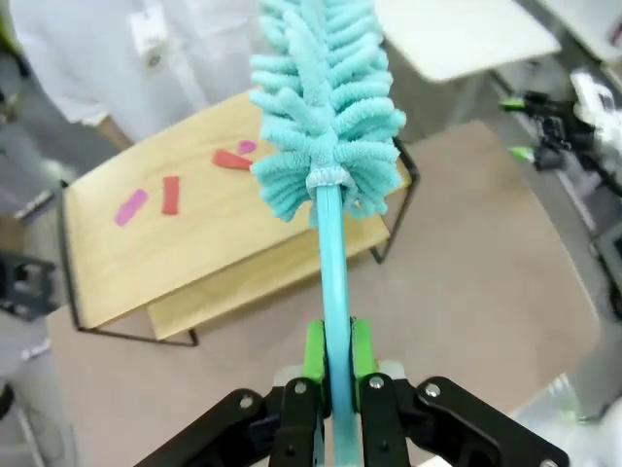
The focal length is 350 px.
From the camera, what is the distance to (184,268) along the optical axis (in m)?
0.34

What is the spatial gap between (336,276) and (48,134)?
288.6 cm

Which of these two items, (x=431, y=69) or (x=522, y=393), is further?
(x=431, y=69)

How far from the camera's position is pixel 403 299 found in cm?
65.5

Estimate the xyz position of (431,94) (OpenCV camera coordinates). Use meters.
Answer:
(0.681, -0.844, 1.862)

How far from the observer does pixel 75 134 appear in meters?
1.99

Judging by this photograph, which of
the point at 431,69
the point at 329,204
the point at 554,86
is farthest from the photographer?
the point at 554,86

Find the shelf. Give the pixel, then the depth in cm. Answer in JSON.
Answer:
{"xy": [186, 248], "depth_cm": 35.1}

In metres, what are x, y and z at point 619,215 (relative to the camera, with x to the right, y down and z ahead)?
(1.812, -0.146, 1.531)

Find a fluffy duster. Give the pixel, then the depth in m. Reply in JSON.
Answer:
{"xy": [326, 108], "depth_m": 0.128}

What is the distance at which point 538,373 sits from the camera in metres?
0.58

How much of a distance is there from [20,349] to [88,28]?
2058mm

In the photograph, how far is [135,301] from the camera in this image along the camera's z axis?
337 mm

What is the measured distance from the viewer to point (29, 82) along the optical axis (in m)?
2.05

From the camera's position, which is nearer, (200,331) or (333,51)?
(333,51)

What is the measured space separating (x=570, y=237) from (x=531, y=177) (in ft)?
1.27

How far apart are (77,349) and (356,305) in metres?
0.64

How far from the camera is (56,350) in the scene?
2.152ft

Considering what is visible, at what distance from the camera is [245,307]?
26.38 inches
